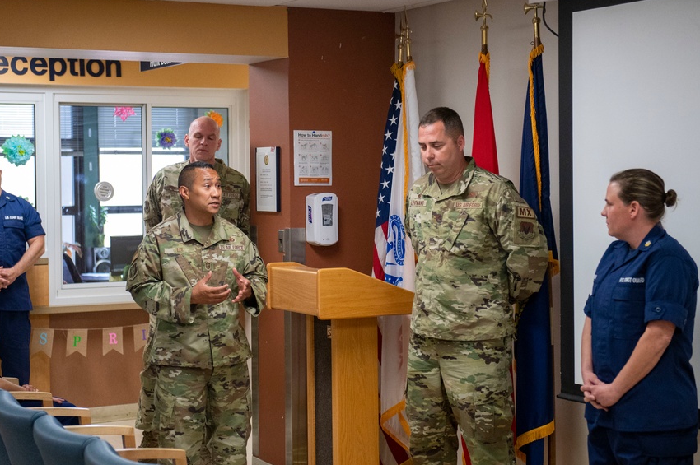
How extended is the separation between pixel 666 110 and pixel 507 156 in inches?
46.3

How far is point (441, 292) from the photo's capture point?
417 cm

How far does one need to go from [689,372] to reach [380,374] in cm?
202

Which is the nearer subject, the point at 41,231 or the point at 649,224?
the point at 649,224

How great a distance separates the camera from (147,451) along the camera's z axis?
327cm

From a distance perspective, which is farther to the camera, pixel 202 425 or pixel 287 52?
pixel 287 52

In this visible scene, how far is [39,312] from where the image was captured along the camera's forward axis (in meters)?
6.41

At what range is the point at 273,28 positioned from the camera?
5.23 meters

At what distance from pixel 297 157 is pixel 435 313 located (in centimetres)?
149

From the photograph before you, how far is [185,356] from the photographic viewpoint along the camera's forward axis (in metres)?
4.14

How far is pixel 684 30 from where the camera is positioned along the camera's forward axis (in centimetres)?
369

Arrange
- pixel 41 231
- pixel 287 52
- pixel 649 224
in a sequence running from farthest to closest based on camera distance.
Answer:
pixel 41 231 → pixel 287 52 → pixel 649 224

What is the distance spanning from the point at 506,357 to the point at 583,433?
23.8 inches

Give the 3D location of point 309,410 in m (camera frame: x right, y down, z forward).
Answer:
(-0.20, 0.88, 4.69)

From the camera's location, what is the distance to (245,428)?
4.32 metres

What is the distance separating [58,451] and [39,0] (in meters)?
2.78

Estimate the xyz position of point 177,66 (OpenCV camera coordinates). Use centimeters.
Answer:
(-125, -121, 685)

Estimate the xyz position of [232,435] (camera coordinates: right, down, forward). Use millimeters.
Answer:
(-530, 919, 4276)

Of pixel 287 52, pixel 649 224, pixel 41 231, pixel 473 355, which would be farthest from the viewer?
pixel 41 231

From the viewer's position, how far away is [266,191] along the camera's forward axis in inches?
212

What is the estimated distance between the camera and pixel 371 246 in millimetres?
5529

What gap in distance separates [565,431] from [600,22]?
190cm

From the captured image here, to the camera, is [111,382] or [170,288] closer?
[170,288]
